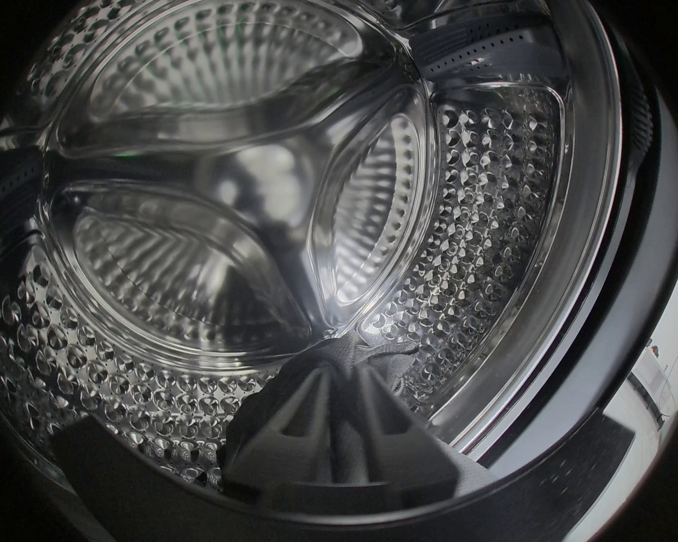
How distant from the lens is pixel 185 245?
13.5cm

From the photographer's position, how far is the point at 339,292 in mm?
269

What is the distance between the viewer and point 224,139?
0.354 feet

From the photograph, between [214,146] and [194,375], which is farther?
[194,375]

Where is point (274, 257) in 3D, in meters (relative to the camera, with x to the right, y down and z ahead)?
(-0.064, -0.013, 0.179)

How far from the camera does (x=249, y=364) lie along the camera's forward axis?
23.3 cm

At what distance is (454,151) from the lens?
0.657ft

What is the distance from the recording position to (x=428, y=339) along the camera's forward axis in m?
0.24

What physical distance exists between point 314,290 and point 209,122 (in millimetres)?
201

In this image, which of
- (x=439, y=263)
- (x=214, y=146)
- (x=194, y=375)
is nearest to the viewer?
(x=214, y=146)

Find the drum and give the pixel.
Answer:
(481, 232)

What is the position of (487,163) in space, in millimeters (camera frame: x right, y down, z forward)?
(185, -133, 169)

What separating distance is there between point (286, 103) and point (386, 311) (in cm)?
30.1

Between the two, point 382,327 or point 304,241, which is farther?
point 382,327

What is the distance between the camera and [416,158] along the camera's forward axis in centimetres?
25.4

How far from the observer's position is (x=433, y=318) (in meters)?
0.24

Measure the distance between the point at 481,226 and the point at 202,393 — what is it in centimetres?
41.8

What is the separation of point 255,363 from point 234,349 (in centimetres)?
3.8
